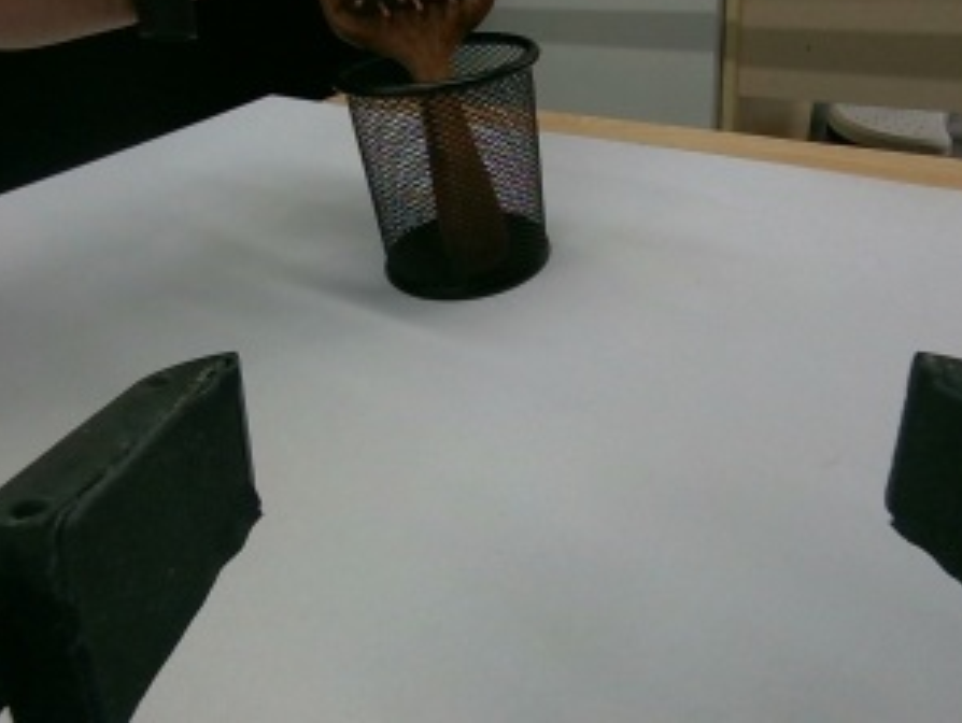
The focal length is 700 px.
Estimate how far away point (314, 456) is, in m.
0.247
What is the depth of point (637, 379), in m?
0.262
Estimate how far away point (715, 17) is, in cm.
137.7
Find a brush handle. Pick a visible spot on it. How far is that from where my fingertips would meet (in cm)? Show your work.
Where the fingertips would meet: pixel (561, 375), depth ≈ 11.2 cm
Brush handle: pixel (469, 221), depth ≈ 30.5 cm
Ahead = object depth − fingertip depth = 30.5 − 11.2 = 19.3 cm
Right of the fingertips ≈ -2.4 cm
Down from the fingertips ≈ -5.6 cm
Straight-line distance = √(ahead² + right² + down²) = √(19.3² + (-2.4)² + (-5.6)²) = 20.2 cm
